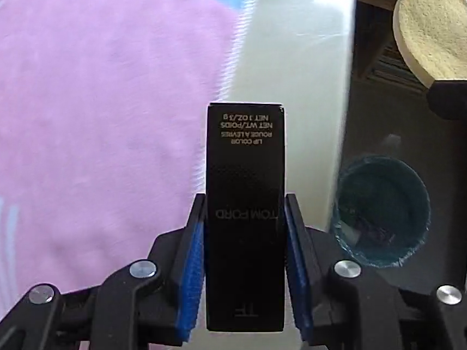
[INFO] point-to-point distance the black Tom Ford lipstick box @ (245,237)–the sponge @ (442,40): 12 centimeters
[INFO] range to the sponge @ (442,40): 13 centimeters
